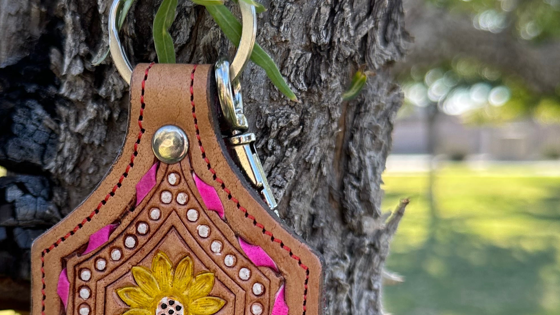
(1) How far does the camera sit from the silver key ring?
Solution: 0.204 m
(2) I'm trying to tell which is farther from the camera, point (x=48, y=180) or the silver swivel clasp.
Solution: Point (x=48, y=180)
(3) What is the depth value of point (x=64, y=176)?
Solution: 0.251 m
(4) What's the as-the-crow-flies distance from the tooled leather tag at (x=175, y=296) to the silver swivel clasp at (x=242, y=133)?
Solution: 0.038 m
